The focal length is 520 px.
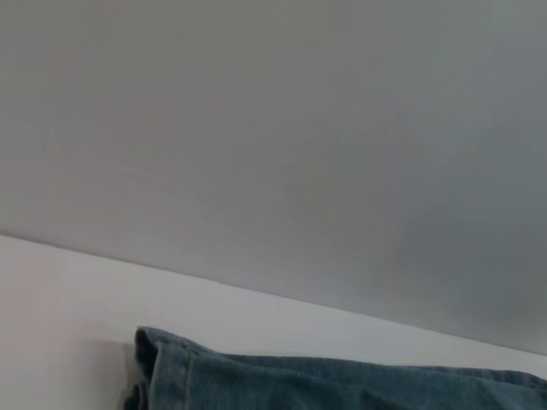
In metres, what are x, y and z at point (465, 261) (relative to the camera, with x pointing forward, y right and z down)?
(0.363, 0.137, 0.038)

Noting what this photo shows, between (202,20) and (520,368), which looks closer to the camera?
(202,20)

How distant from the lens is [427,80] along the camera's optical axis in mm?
262

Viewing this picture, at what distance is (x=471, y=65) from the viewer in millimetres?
259

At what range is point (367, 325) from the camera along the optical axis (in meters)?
0.37

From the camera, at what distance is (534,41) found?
0.26 m

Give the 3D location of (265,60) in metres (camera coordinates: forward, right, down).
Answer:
(0.242, -0.001, -0.068)

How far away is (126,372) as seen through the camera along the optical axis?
24.0cm

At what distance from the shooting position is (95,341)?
0.25 m

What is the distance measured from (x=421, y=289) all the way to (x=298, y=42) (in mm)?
213

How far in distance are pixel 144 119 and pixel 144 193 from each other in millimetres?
44

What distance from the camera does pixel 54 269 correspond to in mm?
273

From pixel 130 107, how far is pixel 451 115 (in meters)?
0.17

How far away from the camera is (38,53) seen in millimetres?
226

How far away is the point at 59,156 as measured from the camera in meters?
0.26

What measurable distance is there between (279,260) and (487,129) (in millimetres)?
143

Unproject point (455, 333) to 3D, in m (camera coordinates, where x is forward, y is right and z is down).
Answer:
(0.421, 0.151, 0.101)

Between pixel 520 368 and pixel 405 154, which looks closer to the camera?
pixel 405 154

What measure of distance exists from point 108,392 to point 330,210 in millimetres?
156

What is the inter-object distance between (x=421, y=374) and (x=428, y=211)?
0.368 feet
